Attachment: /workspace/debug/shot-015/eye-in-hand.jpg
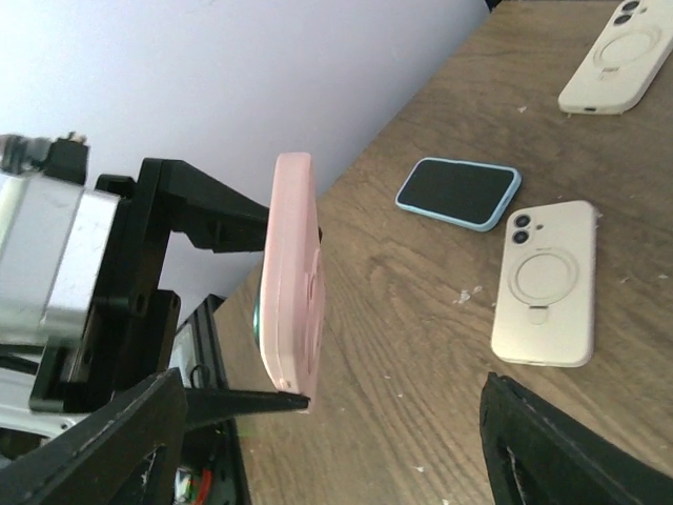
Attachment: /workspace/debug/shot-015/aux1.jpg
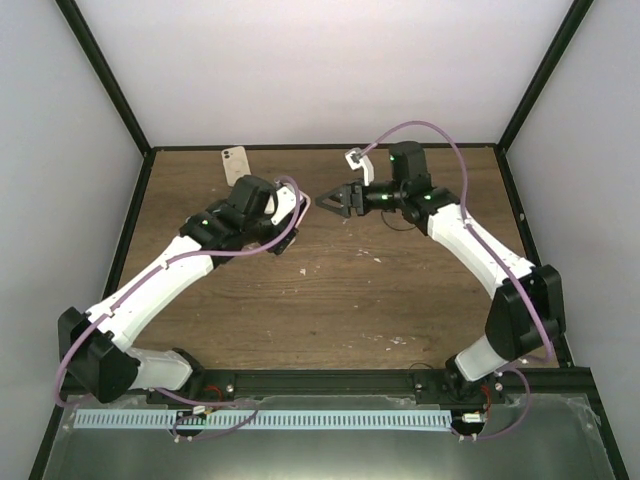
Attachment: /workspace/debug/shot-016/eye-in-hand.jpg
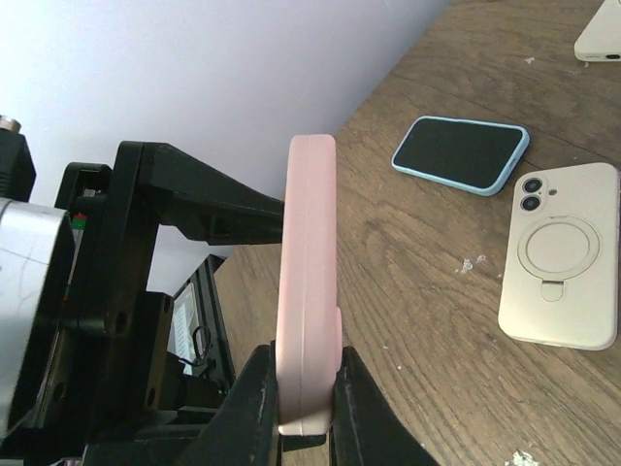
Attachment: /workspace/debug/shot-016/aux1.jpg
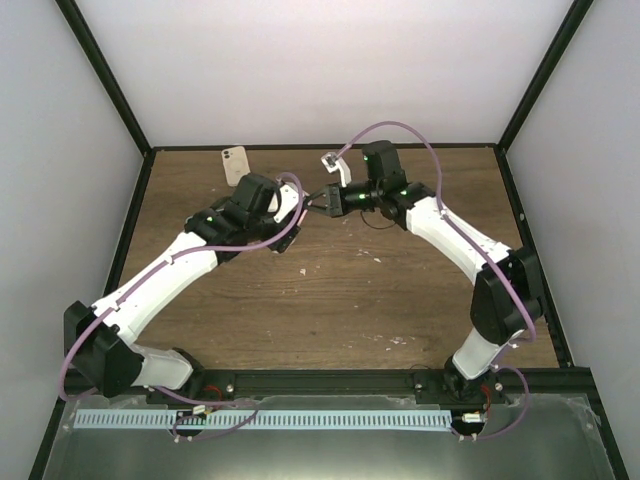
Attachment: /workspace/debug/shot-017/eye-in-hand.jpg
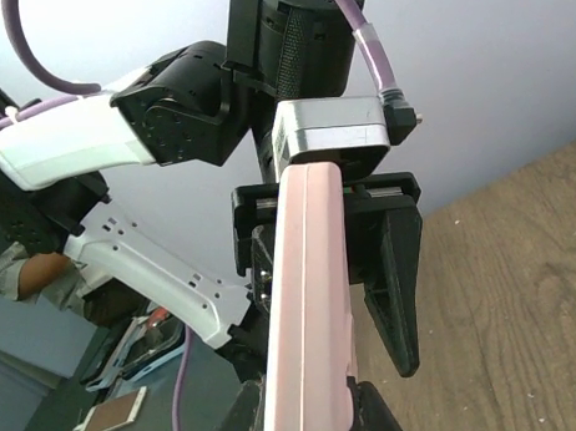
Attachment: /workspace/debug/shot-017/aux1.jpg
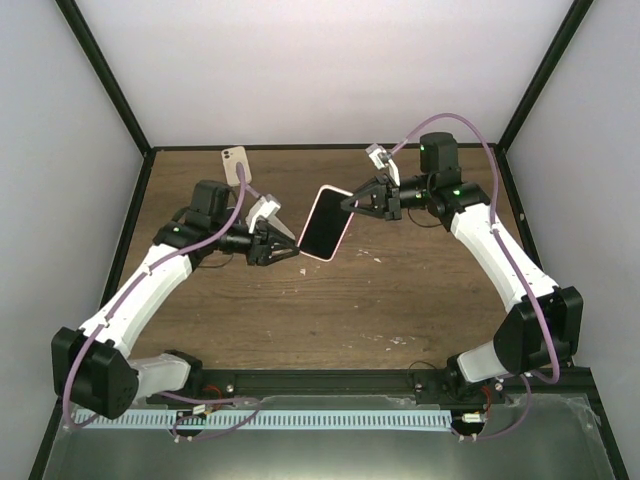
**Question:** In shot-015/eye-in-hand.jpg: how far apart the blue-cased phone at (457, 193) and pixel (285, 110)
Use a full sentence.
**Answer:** distance from the blue-cased phone at (457, 193) to pixel (285, 110) is roughly 34.0 cm

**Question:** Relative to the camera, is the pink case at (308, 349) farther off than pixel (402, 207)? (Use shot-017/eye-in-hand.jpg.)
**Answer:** no

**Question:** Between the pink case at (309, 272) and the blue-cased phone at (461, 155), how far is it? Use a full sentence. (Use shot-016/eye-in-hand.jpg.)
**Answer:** The pink case at (309, 272) lies at a distance from the blue-cased phone at (461, 155) of about 37.5 cm.

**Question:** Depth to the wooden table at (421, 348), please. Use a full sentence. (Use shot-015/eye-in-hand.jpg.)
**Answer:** The picture puts the wooden table at (421, 348) at a depth of 41.3 cm.

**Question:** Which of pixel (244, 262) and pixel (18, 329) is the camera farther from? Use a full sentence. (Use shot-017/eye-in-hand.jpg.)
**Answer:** Ranking pixel (244, 262) and pixel (18, 329) by depth, the farther comes out as pixel (18, 329).

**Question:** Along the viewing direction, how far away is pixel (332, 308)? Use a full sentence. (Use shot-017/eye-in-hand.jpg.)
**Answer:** Pixel (332, 308) appears at a camera distance of 9.0 cm.

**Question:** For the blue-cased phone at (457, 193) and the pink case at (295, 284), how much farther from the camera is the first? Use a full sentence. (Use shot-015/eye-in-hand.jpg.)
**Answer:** The front-to-back separation from the pink case at (295, 284) back to the blue-cased phone at (457, 193) is 34.6 cm.

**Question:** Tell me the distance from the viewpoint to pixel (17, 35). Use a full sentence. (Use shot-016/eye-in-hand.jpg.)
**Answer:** The picture puts pixel (17, 35) at a depth of 47.5 cm.

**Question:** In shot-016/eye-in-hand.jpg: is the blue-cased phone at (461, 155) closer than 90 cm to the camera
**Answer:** yes

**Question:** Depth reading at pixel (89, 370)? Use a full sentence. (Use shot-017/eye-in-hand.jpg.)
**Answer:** Along the camera's viewing axis, pixel (89, 370) is 101.3 cm out.

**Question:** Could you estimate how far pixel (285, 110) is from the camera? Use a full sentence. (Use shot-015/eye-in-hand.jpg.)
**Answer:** From the lens, pixel (285, 110) is about 66.9 cm away.

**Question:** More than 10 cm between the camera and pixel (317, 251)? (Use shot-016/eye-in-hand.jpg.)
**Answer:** no

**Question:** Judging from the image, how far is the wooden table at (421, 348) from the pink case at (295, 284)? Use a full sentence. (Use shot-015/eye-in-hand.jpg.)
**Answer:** Between the wooden table at (421, 348) and the pink case at (295, 284), the distance is 31.8 cm.

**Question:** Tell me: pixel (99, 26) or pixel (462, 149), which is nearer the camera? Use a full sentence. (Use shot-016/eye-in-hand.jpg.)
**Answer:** Between pixel (99, 26) and pixel (462, 149), the lens is nearest to pixel (462, 149).

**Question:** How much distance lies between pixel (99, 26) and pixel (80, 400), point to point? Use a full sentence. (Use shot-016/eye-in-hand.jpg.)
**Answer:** distance from pixel (99, 26) to pixel (80, 400) is roughly 54.0 cm

